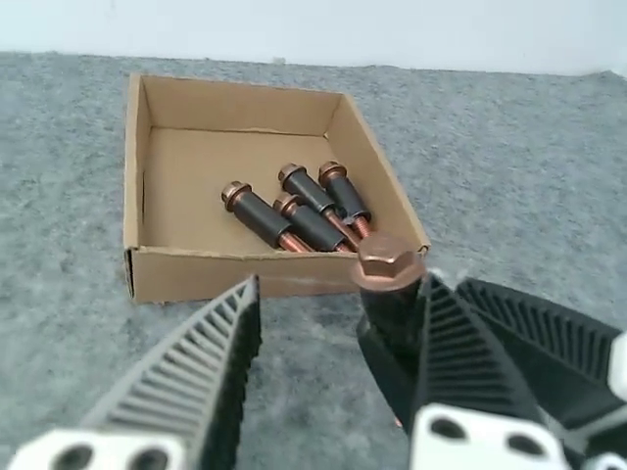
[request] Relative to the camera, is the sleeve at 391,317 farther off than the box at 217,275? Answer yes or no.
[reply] No.
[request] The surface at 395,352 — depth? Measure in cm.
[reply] 12cm.
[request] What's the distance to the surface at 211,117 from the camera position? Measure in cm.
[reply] 31cm.
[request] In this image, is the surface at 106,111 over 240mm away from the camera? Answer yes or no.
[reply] Yes.
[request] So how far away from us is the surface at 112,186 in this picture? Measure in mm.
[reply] 265mm.
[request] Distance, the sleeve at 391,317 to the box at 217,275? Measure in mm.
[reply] 110mm.
